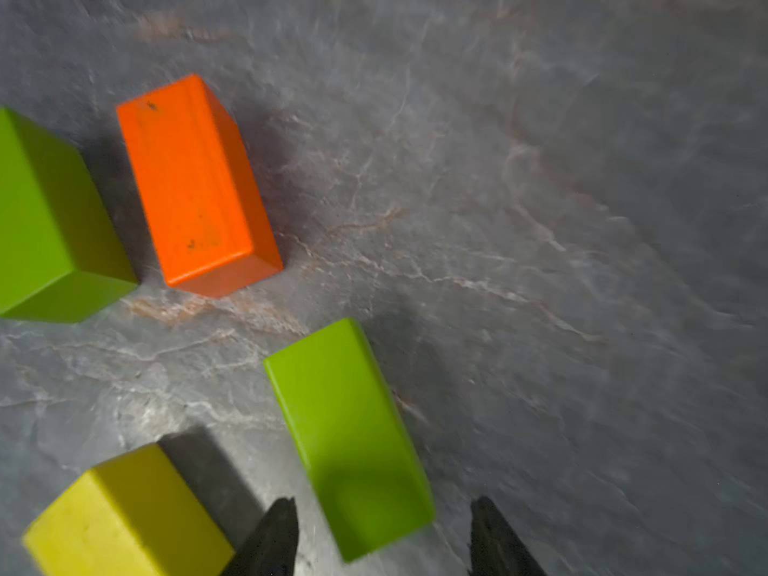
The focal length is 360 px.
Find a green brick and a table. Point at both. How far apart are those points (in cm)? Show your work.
Green brick: pixel (346, 426), depth ≈ 10.6 cm
Table: pixel (643, 281), depth ≈ 13.3 cm
Gap in the image plane ≈ 11.4 cm
Depth gap = 13.3 − 10.6 = 2.7 cm
Total distance = √(gap in the image plane² + depth gap²) = √(11.4² + 2.7²) = 11.7 cm
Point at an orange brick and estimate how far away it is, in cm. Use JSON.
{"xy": [193, 185], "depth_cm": 11.3}
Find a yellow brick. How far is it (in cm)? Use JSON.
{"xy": [121, 544], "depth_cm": 10.8}
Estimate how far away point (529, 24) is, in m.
0.144
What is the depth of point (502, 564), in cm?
7.1
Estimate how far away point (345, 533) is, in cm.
10.3
